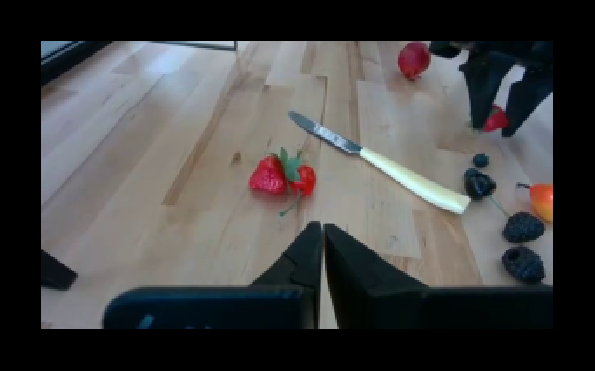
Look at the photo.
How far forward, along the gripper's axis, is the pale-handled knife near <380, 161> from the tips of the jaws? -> 15.7 cm.
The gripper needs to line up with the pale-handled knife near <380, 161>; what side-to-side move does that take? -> 7.1 cm to the right.
